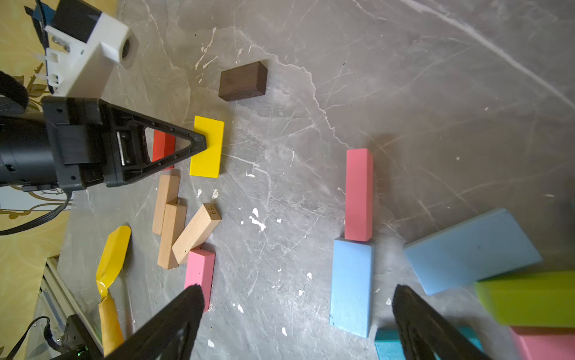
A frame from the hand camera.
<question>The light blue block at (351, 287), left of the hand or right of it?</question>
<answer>right</answer>
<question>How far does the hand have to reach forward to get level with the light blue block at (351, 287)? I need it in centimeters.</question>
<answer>3.9</answer>
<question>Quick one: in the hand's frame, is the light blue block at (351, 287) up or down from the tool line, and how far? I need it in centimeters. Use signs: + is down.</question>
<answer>4.4</answer>
